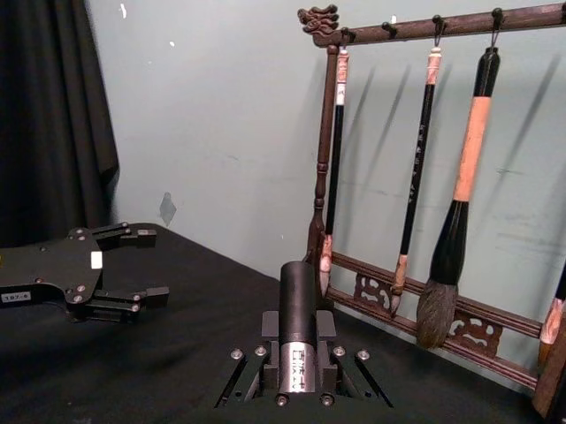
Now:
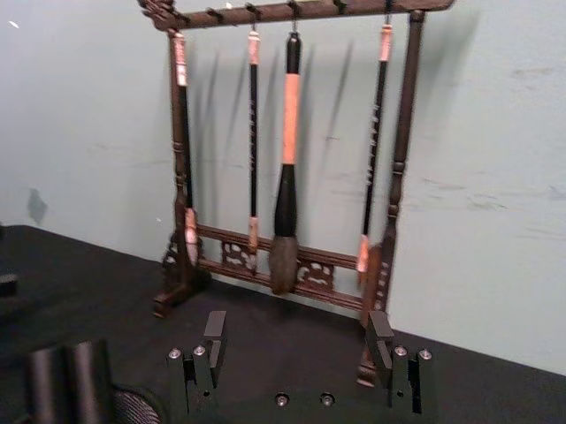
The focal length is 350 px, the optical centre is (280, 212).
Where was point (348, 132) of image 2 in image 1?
[535, 167]
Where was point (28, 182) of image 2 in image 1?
[163, 185]
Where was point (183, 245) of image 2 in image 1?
[314, 271]
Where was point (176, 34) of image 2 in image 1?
[340, 50]
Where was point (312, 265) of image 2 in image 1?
[471, 320]
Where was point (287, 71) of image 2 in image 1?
[475, 93]
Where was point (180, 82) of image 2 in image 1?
[338, 101]
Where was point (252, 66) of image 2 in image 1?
[428, 87]
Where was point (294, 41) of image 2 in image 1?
[489, 57]
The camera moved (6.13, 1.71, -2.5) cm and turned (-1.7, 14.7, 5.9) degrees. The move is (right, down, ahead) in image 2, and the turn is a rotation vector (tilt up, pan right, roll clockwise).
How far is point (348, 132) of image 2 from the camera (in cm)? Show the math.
In image 1: (535, 167)
Lens distortion: small
Corrected for the turn = (535, 167) rotated by (1.7, -14.7, -5.9) degrees = (413, 144)
Shift in x = 413 - 348 = 65 px
Pixels from centre = 413 - 280 = 133 px
Depth = (focal length * move right - pixels from centre * move ahead) / shift = (350 * 6.13 - 133 * (-2.5)) / 65 = (2145.5 - (-332.5)) / 65 = 2478 / 65 = 38.1 cm
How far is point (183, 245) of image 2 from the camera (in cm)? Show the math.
In image 1: (314, 271)
Lens distortion: small
Corrected for the turn = (314, 271) rotated by (1.7, -14.7, -5.9) degrees = (229, 261)
Shift in x = 229 - 183 = 46 px
Pixels from centre = 229 - 280 = -51 px
Depth = (focal length * move right - pixels from centre * move ahead) / shift = (350 * 6.13 - (-51) * (-2.5)) / 46 = (2145.5 - 127.5) / 46 = 2018 / 46 = 43.9 cm
